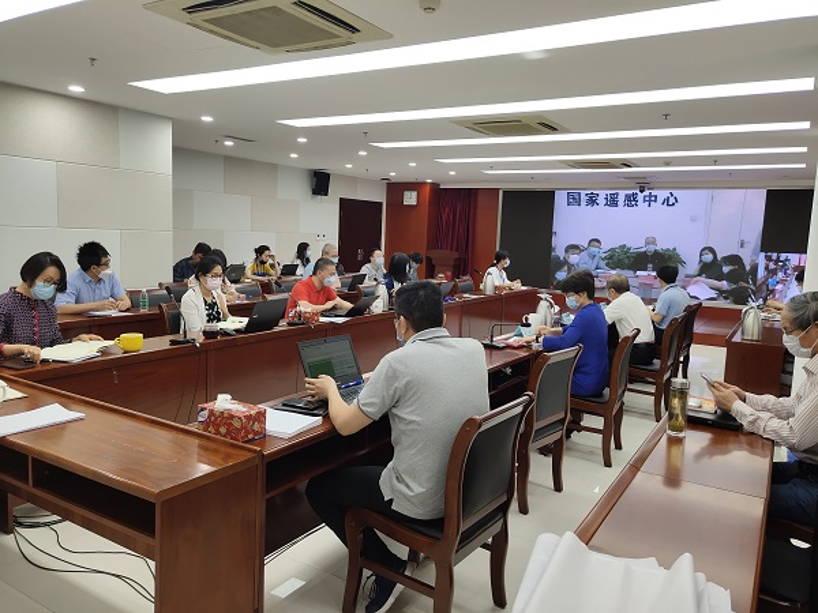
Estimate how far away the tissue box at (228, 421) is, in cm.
237.7
